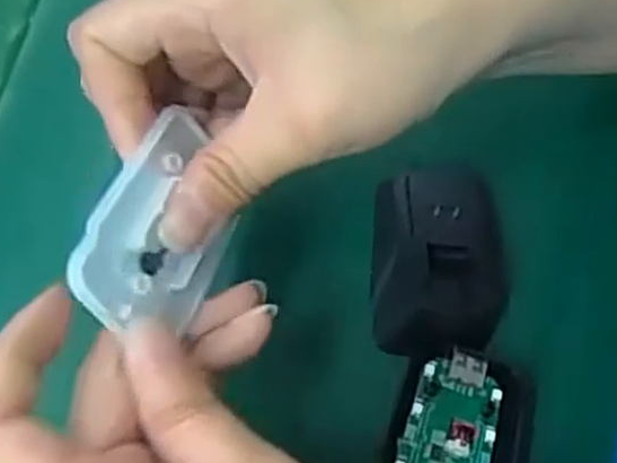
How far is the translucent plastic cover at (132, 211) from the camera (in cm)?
24.9
